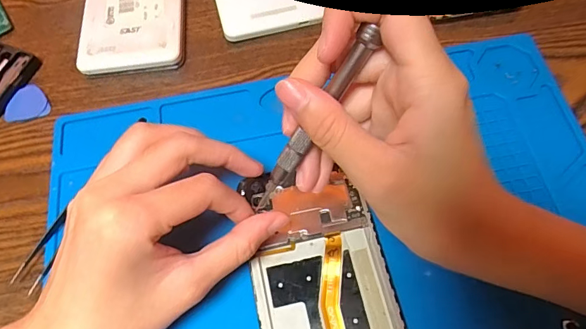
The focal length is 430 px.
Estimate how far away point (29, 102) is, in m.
0.286
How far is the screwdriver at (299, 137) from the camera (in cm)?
18.8
